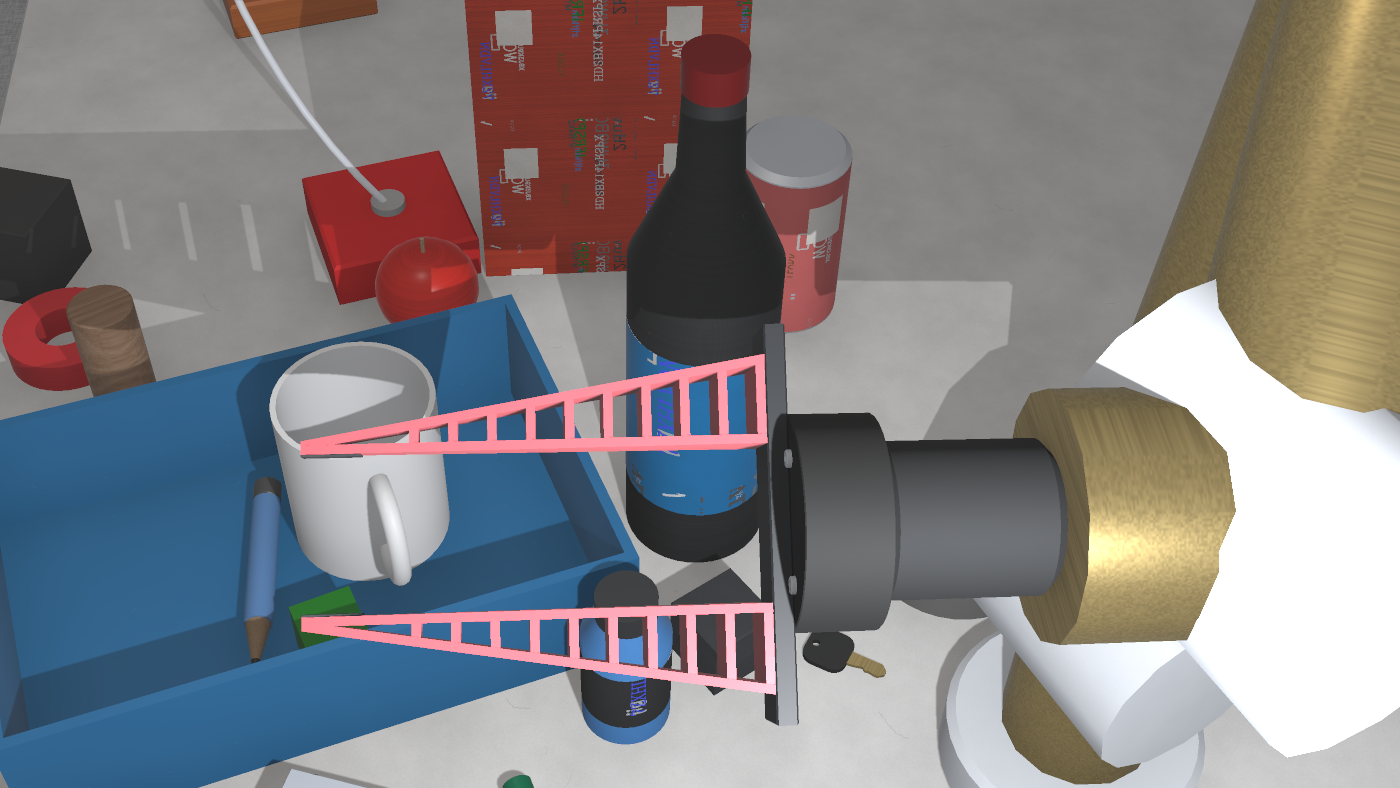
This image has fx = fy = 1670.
Input: How distant is the cylinder at 109,339 from the marker at 262,564?
Output: 15.1 cm
Input: what depth is the can at 803,207 at
Output: 95.3 cm
Input: What's the spatial distance between the mug at 369,485 and the point at 22,329?
Output: 29.3 cm
